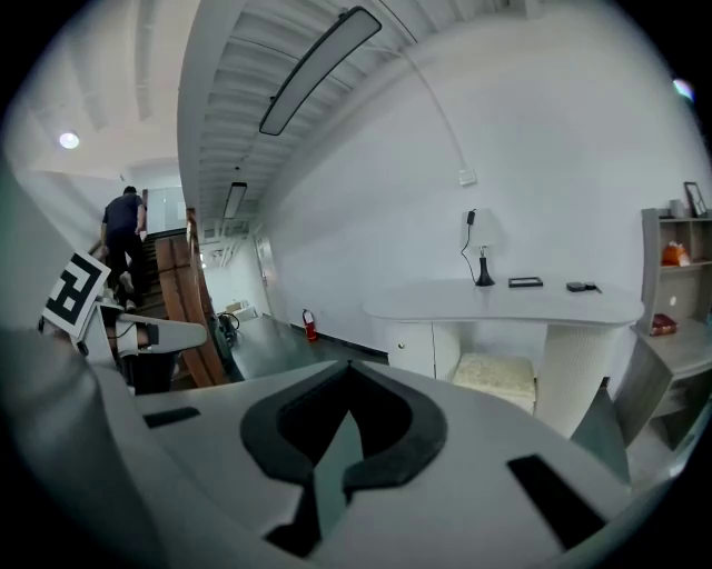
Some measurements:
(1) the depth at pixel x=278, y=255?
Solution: About 2.77 m.
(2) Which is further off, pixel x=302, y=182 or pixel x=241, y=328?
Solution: Pixel x=241, y=328.
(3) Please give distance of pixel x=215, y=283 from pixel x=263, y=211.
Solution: About 2.75 m.
